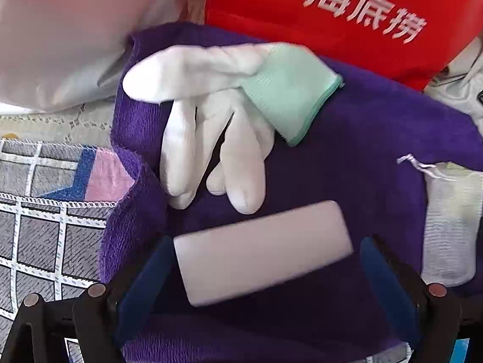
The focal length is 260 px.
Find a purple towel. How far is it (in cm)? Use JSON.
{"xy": [377, 142], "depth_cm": 21.3}
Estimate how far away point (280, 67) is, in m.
0.16
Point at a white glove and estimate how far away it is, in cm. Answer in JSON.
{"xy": [221, 108], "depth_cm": 15.3}
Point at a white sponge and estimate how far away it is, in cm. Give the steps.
Location: (263, 250)
Opposite edges: (256, 218), (273, 286)
Size in the image = √((273 - 256)² + (286 - 218)²) = 70 px
True size ≈ 3.0 cm
Depth = focal length · true size / size in the image = 260 · 3.0 / 70 = 11.1 cm
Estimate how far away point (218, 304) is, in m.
0.13
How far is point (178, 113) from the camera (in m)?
0.14
